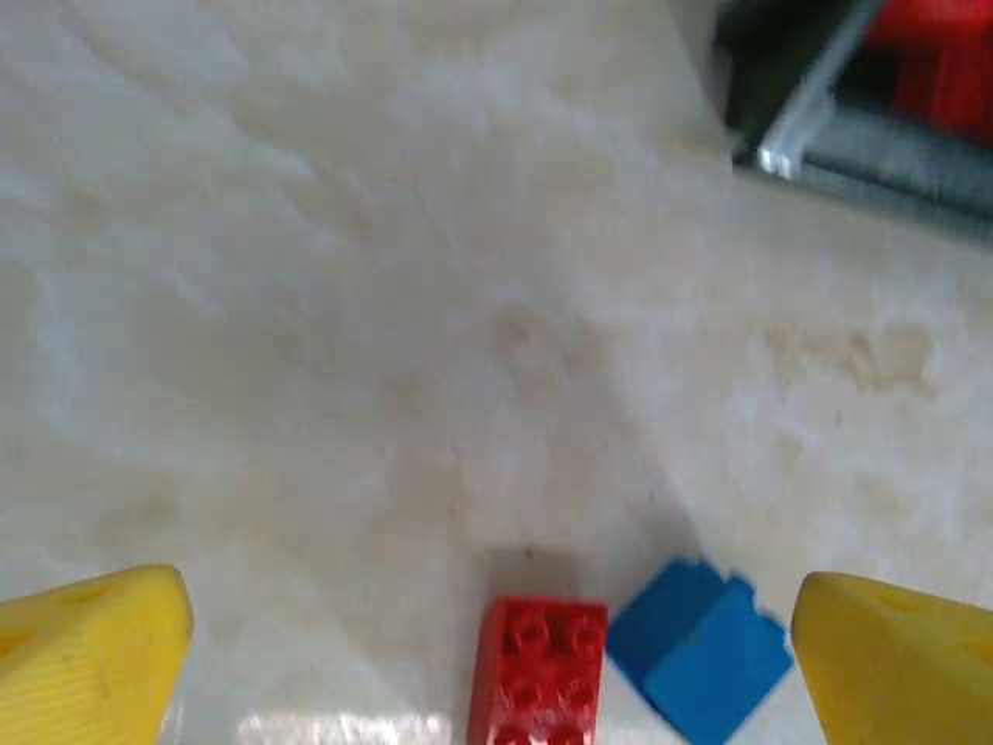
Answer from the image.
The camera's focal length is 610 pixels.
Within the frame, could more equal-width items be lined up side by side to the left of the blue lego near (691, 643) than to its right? yes
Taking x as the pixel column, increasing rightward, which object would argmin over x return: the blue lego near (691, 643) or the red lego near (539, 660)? the red lego
